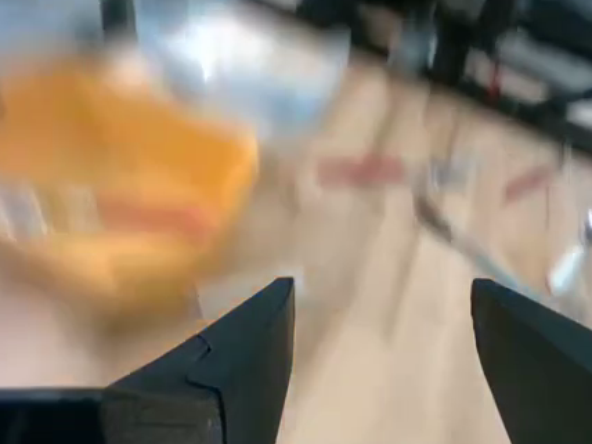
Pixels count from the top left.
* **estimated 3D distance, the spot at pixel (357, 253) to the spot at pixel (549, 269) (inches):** 8.1
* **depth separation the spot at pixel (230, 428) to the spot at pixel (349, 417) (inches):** 9.2
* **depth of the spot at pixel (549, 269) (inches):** 16.9
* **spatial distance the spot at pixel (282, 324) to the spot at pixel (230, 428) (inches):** 1.1
